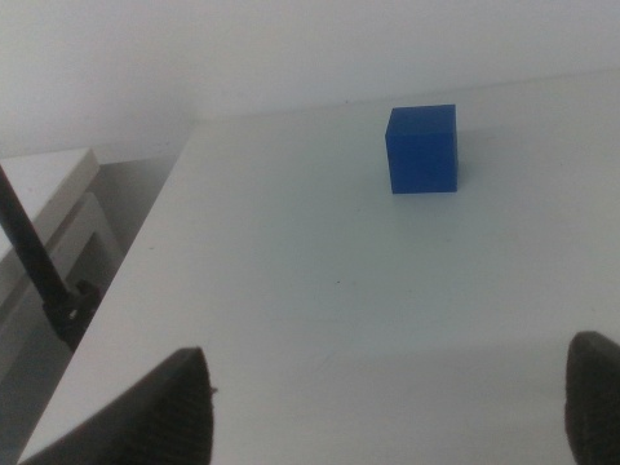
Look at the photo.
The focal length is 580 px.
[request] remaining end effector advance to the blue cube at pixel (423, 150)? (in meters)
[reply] 0.302
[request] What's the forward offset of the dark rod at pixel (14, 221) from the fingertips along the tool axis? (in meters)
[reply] 0.287
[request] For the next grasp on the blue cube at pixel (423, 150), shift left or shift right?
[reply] right
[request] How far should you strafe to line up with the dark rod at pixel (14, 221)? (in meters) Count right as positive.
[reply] -0.255
